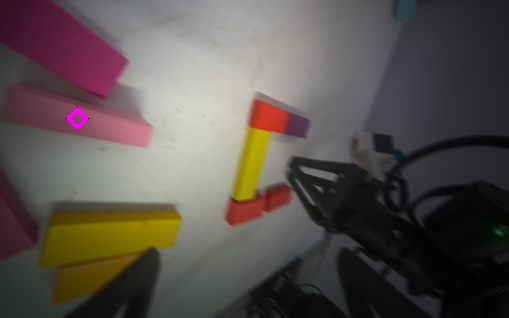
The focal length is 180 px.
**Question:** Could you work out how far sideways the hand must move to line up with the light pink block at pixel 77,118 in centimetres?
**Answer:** left: 9.1 centimetres

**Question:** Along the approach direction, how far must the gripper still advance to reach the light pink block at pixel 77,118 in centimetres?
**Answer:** roughly 3.1 centimetres

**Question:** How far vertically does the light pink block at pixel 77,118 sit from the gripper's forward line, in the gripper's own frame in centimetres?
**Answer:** up: 6.2 centimetres

